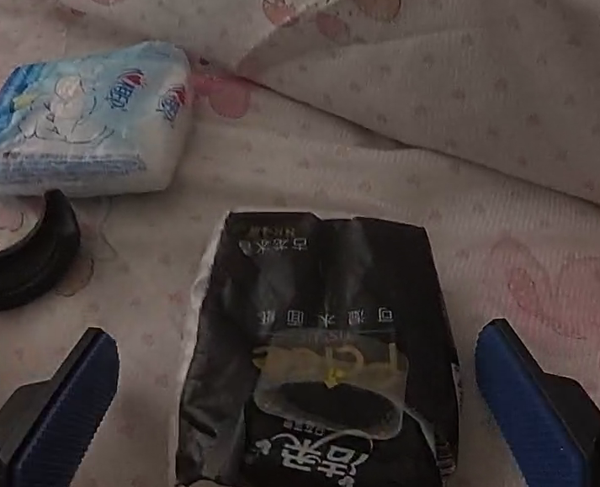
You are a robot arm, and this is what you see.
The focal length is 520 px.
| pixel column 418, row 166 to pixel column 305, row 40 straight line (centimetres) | 5.2 |
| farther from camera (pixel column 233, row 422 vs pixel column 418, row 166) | pixel column 418, row 166 |
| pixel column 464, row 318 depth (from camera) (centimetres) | 12.6 |
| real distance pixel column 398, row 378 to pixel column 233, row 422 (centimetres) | 3.3 |
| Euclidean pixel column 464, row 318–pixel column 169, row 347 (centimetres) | 7.5 |
